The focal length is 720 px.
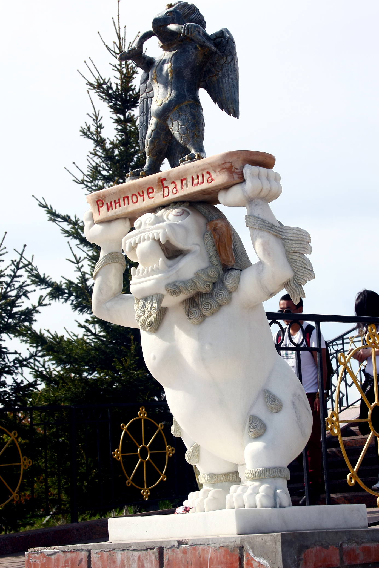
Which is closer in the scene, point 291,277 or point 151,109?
point 291,277

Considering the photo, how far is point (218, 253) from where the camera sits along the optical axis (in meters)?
2.66

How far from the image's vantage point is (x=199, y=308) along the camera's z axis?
2558 mm

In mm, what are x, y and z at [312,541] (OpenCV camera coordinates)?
(380, 794, 2209)

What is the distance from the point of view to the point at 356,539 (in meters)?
2.35

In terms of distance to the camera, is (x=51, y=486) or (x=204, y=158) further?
(x=51, y=486)

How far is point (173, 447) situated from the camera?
7.26m

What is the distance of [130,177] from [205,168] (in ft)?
1.66

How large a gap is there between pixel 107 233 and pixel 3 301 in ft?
18.1

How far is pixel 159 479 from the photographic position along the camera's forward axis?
681 centimetres

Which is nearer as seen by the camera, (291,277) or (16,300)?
(291,277)

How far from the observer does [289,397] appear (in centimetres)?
256

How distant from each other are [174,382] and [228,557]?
0.66 metres

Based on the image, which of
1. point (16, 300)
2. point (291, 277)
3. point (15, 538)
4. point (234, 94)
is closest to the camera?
point (291, 277)

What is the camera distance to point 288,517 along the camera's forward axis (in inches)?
92.1

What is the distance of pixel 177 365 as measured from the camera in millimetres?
2587

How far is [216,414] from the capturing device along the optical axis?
2537 millimetres

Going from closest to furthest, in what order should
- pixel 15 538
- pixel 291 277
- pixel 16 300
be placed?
pixel 291 277 < pixel 15 538 < pixel 16 300

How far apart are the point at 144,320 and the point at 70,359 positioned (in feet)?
20.2

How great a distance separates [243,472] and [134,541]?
0.45 meters

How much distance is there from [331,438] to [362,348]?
3.66m

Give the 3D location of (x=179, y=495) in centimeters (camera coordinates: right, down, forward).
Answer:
(-11, 216, 731)

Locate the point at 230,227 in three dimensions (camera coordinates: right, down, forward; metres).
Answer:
(0.15, -0.22, 2.71)
